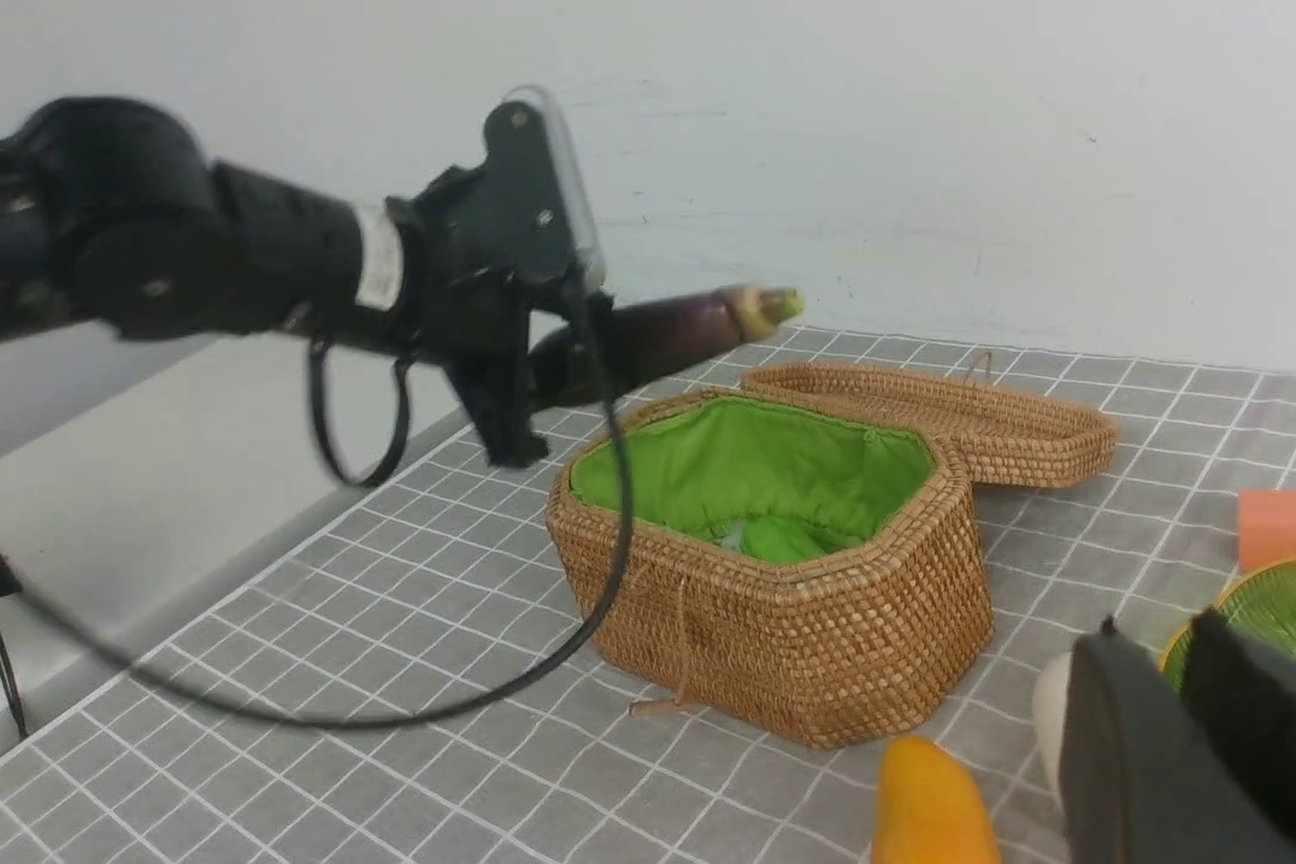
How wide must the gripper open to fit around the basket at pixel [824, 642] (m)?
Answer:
0.206 m.
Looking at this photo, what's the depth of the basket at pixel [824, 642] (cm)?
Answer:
56.7 cm.
